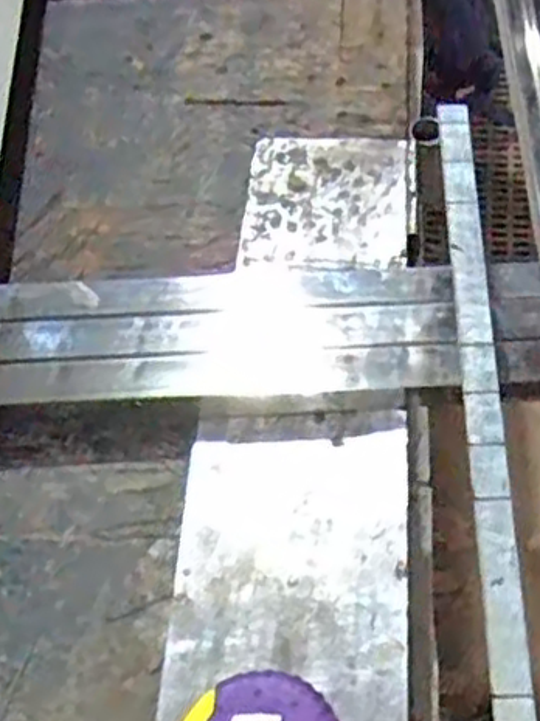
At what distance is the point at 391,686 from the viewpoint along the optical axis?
0.422 metres

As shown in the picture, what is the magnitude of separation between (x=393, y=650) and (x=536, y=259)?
0.221 metres

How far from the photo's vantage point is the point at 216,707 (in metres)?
0.398

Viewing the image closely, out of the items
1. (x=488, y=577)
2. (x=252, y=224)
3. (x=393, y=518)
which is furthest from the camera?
(x=252, y=224)

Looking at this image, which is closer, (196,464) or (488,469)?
(488,469)

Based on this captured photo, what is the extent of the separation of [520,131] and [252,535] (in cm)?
29.0

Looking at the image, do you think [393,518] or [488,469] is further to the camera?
[393,518]

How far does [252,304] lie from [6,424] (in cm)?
14.8

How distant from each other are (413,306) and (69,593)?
0.739 ft

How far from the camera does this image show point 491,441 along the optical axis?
39.4cm

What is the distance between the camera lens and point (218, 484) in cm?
48.6

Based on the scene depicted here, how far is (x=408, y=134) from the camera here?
597 mm

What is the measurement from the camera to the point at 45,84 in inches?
25.83

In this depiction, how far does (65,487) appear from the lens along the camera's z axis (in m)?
0.501

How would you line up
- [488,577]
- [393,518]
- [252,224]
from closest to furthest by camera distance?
[488,577] → [393,518] → [252,224]

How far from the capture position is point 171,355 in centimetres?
50.2

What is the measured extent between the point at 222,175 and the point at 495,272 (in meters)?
0.194

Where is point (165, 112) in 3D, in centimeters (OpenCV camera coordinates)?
(-7.2, -17.2, 63.7)

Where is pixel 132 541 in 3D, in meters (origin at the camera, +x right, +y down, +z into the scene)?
(-0.067, 0.089, 0.480)

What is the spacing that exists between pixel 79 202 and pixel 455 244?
276mm

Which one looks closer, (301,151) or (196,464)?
(196,464)

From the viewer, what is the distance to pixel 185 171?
1.981 ft

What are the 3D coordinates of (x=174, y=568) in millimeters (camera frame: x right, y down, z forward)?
(-45, 100, 469)
